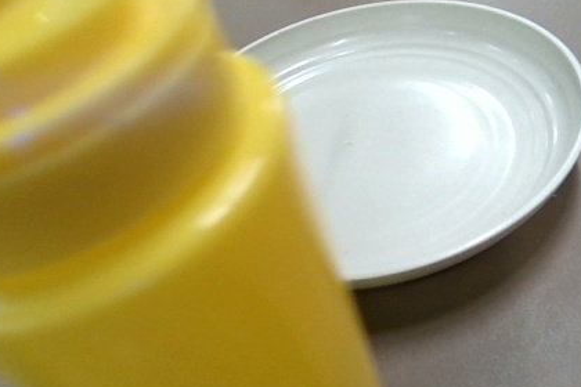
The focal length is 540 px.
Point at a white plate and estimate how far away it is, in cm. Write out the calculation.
Location: (441, 112)
Edge pixels: (306, 172), (575, 58)
Size in the image = √((575 - 306)² + (172 - 58)²) = 292 px
True size ≈ 13.3 cm
Distance from the camera = focal length × true size / size in the image = 540 × 13.3 / 292 = 24.6 cm
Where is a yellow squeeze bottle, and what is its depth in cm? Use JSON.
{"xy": [118, 246], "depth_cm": 5.6}
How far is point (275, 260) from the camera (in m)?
0.068
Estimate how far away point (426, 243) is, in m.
0.204
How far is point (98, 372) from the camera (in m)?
0.060
